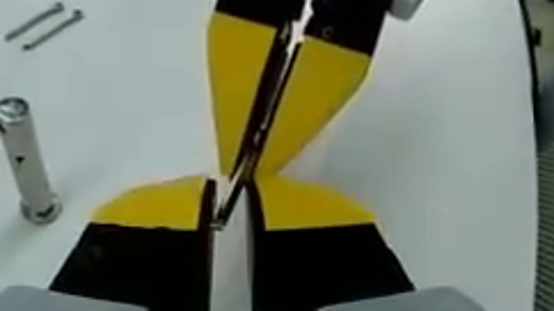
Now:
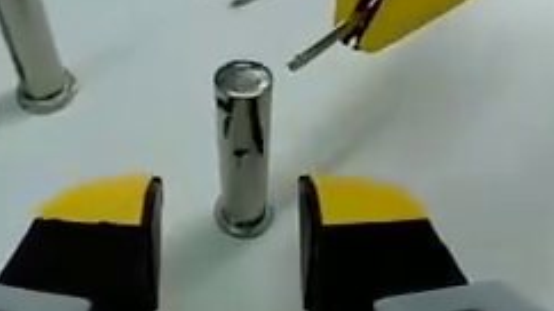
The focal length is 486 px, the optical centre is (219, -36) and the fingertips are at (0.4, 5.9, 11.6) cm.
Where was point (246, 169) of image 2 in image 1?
[29, 171]
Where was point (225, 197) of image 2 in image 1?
[21, 194]
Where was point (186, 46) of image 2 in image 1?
out of view
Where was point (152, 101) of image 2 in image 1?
out of view
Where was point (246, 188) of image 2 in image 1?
[35, 186]
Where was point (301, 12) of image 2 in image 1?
[78, 56]
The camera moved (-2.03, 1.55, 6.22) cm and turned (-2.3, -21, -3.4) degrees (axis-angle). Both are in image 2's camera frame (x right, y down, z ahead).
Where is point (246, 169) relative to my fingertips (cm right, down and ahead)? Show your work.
In image 1: (29, 171)
Lens distortion: too large to triangulate
Estimated depth ≈ 11.9 cm
Right of the camera ≈ 0.7 cm
Down from the camera ≈ 5.4 cm
From the fingertips = (right, down, depth) − fingertips = (0.7, 5.4, 11.9) − (0.4, 5.9, 11.6) = (0.3, -0.5, 0.3) cm
Between the fingers? yes
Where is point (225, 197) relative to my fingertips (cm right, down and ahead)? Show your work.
In image 1: (21, 194)
Lens distortion: too large to triangulate
Estimated depth ≈ 13.0 cm
Right of the camera ≈ 0.2 cm
Down from the camera ≈ 6.8 cm
From the fingertips = (right, down, depth) − fingertips = (0.2, 6.8, 13.0) − (0.4, 5.9, 11.6) = (-0.2, 0.9, 1.4) cm
Between the fingers? maybe
